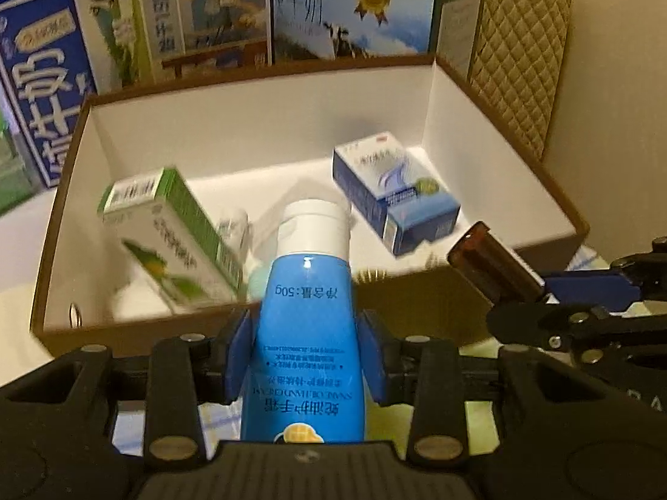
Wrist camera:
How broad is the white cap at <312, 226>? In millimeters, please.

26

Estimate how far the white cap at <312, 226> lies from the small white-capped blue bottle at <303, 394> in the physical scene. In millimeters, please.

59

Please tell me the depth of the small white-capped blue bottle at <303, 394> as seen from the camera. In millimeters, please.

133

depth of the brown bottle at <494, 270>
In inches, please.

7.1

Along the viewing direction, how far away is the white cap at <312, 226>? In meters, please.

0.161

